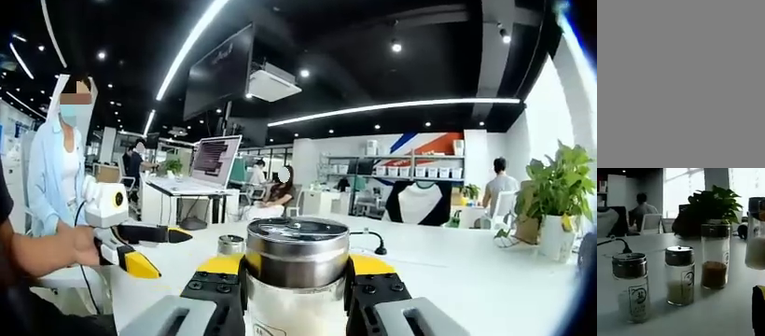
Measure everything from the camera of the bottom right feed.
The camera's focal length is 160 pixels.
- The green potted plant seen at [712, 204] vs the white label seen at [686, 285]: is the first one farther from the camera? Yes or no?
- Yes
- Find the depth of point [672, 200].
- 400.8 cm
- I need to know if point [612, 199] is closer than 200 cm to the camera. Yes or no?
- No
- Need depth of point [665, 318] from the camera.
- 19.7 cm
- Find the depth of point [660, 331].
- 16.8 cm
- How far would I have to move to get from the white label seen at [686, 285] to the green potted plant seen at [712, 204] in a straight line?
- 85.5 cm
